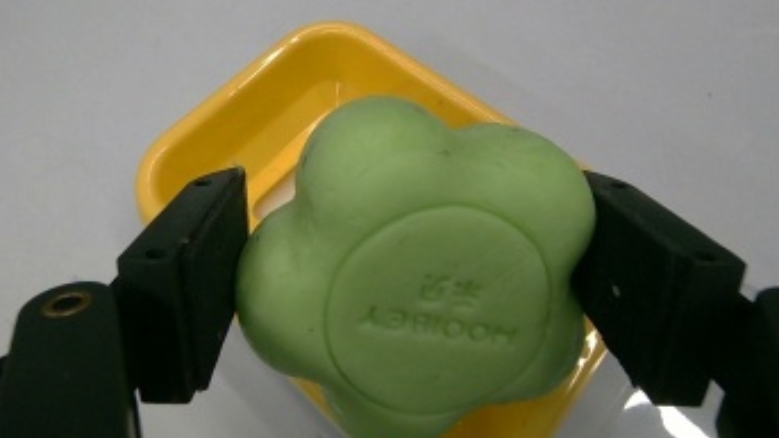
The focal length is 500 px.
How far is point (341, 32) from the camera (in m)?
0.164
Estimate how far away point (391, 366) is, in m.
0.077
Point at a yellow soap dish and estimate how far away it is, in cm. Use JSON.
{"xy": [332, 64], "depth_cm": 17.1}
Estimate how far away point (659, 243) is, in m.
0.070
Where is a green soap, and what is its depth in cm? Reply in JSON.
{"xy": [409, 307], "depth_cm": 7.5}
